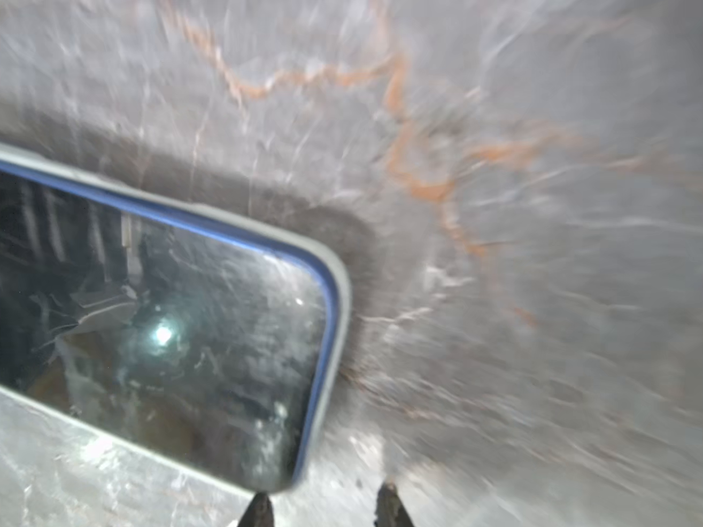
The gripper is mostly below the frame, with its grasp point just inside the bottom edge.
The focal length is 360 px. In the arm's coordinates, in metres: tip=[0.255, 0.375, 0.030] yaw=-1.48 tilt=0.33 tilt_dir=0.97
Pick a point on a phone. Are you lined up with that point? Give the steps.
Phone: at (154, 315)
Going straight down, the gripper lands at: (333, 469)
Offset right in the picture ≈ -0.044 m
Offset up in the picture ≈ 0.047 m
Picture right, in the arm's axes = (cos(yaw), sin(yaw)) = (cos(-1.48), sin(-1.48)) = (0.091, -0.996)
Picture up, in the arm's axes = (-sin(yaw), cos(yaw)) = (0.996, 0.091)
Move = offset right × picture right + offset up × picture up = -0.044 × (0.091, -0.996) + 0.047 × (0.996, 0.091) = (0.043, 0.048) m
Target = tip + move = (0.255, 0.375) + (0.043, 0.048) = (0.298, 0.423) m
Length of the move = √(0.043² + 0.048²) = 0.064 m
Lined up (within 0.02 m)? 0.064 ≥ 0.02, so no
